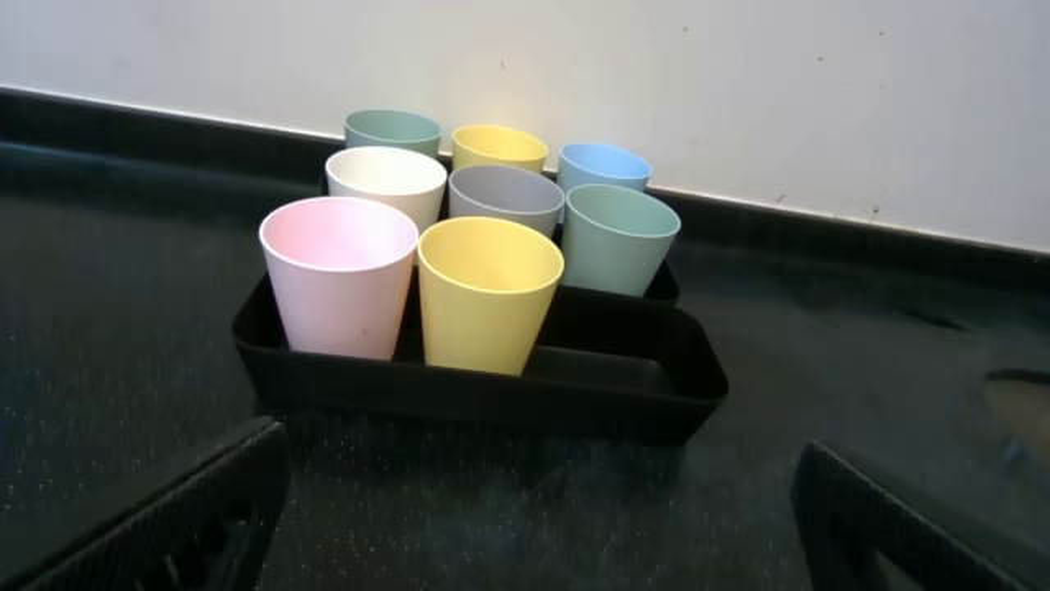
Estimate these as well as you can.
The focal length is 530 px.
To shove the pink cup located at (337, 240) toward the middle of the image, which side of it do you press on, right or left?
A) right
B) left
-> B) left
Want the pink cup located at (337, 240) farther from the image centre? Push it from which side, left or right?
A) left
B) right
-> B) right
